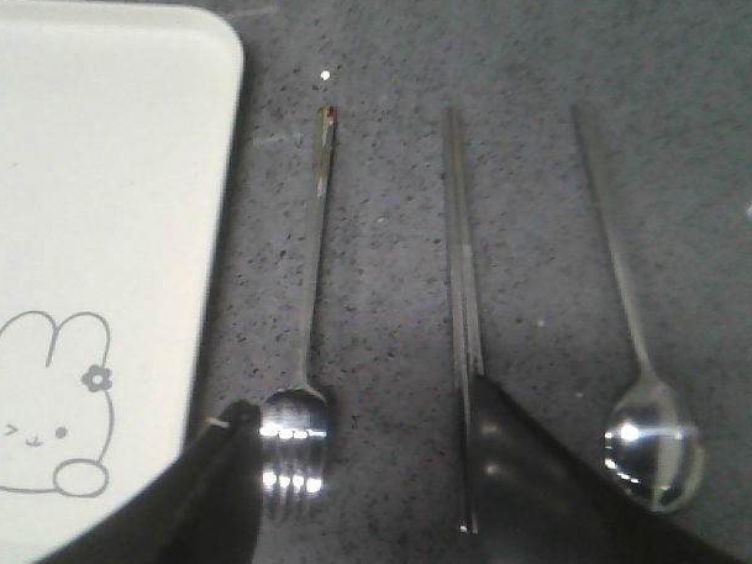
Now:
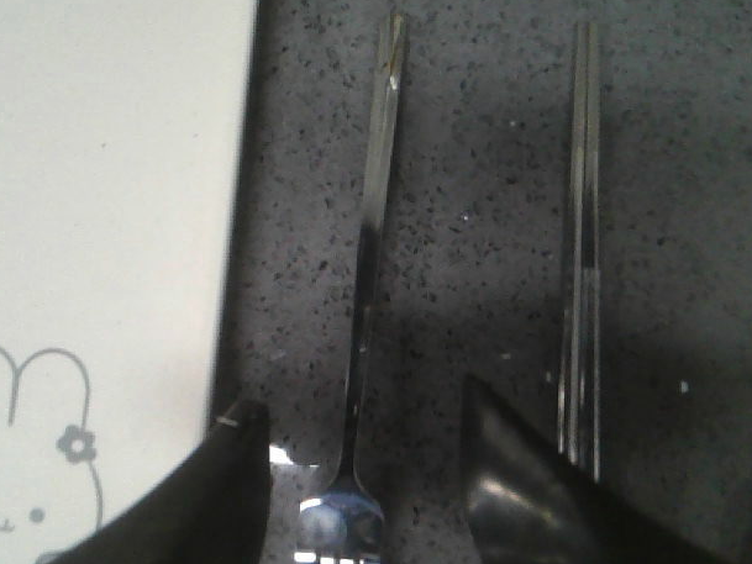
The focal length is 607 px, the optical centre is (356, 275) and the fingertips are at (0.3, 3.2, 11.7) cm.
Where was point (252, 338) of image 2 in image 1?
[231, 302]
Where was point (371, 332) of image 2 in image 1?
[317, 294]
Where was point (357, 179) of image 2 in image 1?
[305, 200]
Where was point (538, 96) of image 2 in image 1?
[423, 149]
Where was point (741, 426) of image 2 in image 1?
[585, 348]
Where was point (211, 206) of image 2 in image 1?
[205, 217]
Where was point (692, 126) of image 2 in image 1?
[524, 163]
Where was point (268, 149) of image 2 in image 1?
[245, 184]
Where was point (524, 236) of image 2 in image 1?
[420, 230]
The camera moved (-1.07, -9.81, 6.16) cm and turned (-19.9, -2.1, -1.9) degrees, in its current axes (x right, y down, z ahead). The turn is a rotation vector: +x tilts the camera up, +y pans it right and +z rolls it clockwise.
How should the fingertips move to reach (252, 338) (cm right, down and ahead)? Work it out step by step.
In image 1: (231, 302)
Lens distortion: small
Without the rotation = (231, 302) rotated by (19.9, 2.1, 1.9) degrees = (252, 82)
Shift in y = 82 - 338 = -256 px
Pixels from centre = 82 - 275 = -193 px
Depth = (focal length * move down - pixels from centre * move ahead) / shift = (607 * (-9.81) - (-193) * 6.16) / (-256) = (-5954.67 - (-1188.88)) / (-256) = -4765.79 / (-256) = 18.6 cm
Right of the camera = (x - centre x) * depth / focal length = (252 - 356) * 18.6 / 607 = -3.2 cm
Down from the camera = (y - centre y) * depth / focal length = (338 - 275) * 18.6 / 607 = 1.9 cm
Offset = (right, down, depth) - fingertips = (-3.2, 1.9, 18.6) - (0.3, 3.2, 11.7) = (-3.5, -1.3, 6.9) cm
Is that point where the fingertips would close? no
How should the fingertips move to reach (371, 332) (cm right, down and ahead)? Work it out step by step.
In image 1: (317, 294)
Lens distortion: small
Without the rotation = (317, 294) rotated by (19.9, 2.1, 1.9) degrees = (341, 76)
Shift in y = 76 - 332 = -256 px
Pixels from centre = 76 - 275 = -199 px
Depth = (focal length * move down - pixels from centre * move ahead) / shift = (607 * (-9.81) - (-199) * 6.16) / (-256) = (-5954.67 - (-1225.84)) / (-256) = -4728.83 / (-256) = 18.5 cm
Right of the camera = (x - centre x) * depth / focal length = (371 - 356) * 18.5 / 607 = 0.5 cm
Down from the camera = (y - centre y) * depth / focal length = (332 - 275) * 18.5 / 607 = 1.7 cm
Offset = (right, down, depth) - fingertips = (0.5, 1.7, 18.5) - (0.3, 3.2, 11.7) = (0.2, -1.5, 6.8) cm
Is that point where the fingertips would close? no
